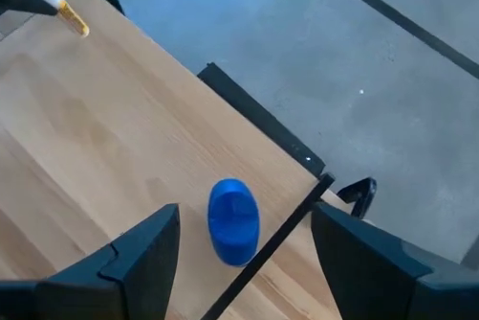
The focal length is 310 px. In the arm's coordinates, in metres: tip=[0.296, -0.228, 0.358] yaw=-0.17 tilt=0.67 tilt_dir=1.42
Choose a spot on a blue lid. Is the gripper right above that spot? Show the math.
Blue lid: at (232, 215)
Going straight down, the gripper lands at: (237, 240)
Error right in the picture ≈ -0.003 m
Error up in the picture ≈ 0.019 m
Picture right, in the arm's axes = (cos(yaw), sin(yaw)) = (cos(-0.17), sin(-0.17)) = (0.986, -0.169)
Picture up, in the arm's axes = (-sin(yaw), cos(yaw)) = (0.169, 0.986)
Move = error right × picture right + error up × picture up = -0.003 × (0.986, -0.169) + 0.019 × (0.169, 0.986) = (0.000, 0.019) m
Goal = tip + move = (0.296, -0.228) + (0.000, 0.019) = (0.296, -0.209) m
Distance to move = √(0.000² + 0.019²) = 0.019 m
Lined up (within 0.02 m)? 0.019 < 0.02, so yes
